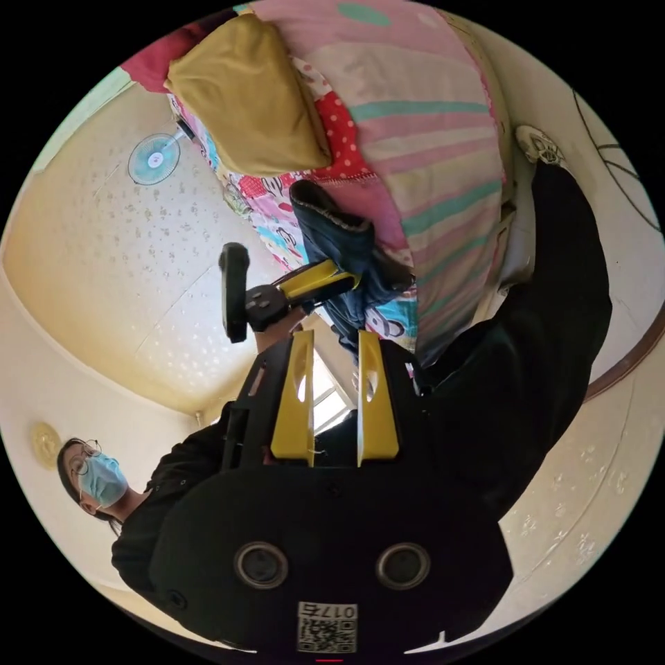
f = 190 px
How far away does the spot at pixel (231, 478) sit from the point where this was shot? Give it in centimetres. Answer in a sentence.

From where the picture was taken, the spot at pixel (231, 478) is about 4.5 centimetres away.

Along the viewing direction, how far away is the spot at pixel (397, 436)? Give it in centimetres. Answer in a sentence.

The depth of the spot at pixel (397, 436) is 6.4 centimetres.

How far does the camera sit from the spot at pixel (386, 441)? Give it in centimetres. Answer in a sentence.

The distance from the camera to the spot at pixel (386, 441) is 6.3 centimetres.

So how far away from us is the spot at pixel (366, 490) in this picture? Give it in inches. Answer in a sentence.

The estimated depth of the spot at pixel (366, 490) from the camera is 1.7 inches.

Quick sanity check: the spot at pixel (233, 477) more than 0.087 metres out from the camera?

no

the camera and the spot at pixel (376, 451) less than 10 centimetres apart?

yes

